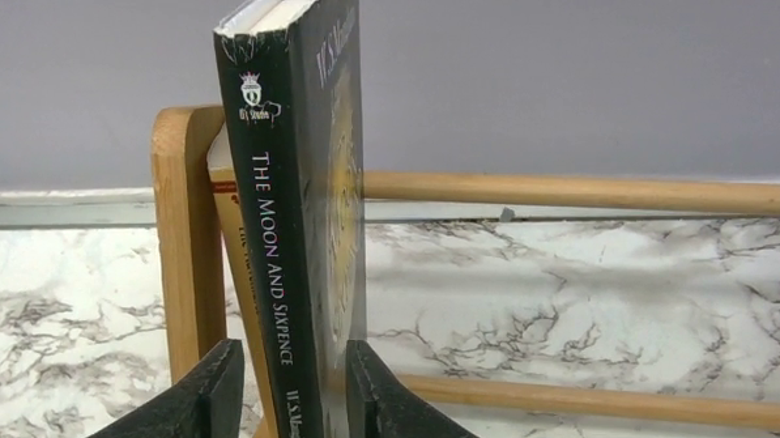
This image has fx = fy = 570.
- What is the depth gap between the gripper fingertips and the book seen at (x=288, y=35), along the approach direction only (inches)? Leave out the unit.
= 1.0
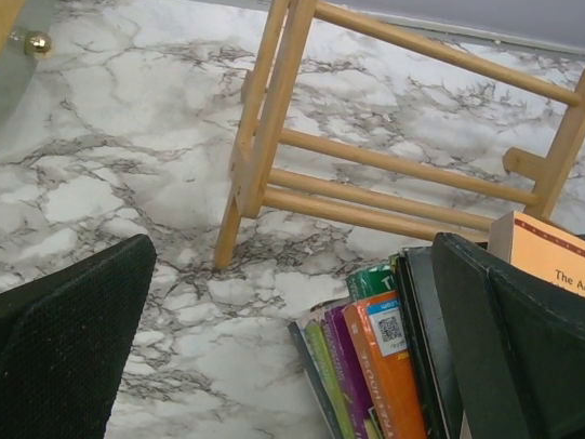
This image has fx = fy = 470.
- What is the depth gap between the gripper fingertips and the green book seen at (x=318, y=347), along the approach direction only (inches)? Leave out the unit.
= 1.6
